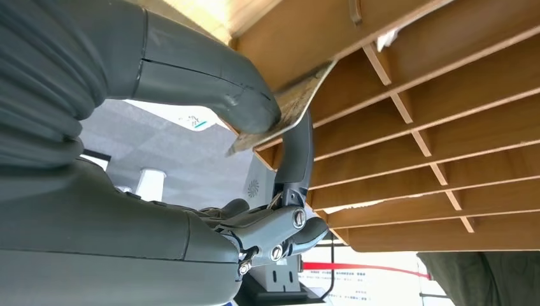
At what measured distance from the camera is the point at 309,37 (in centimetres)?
14.7

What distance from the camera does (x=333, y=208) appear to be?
0.226 m

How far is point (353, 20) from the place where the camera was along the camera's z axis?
0.125 meters

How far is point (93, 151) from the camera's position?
2.521m

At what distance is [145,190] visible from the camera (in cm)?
293.7

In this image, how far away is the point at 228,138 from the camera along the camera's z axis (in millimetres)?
2080

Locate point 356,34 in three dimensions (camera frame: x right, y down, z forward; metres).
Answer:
(0.040, -0.055, 0.124)

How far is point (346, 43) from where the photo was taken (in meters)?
0.127

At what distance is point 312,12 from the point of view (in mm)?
150

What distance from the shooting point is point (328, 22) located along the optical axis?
0.139 meters

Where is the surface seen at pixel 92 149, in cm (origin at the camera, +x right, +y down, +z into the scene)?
(-160.4, -6.6, 247.7)
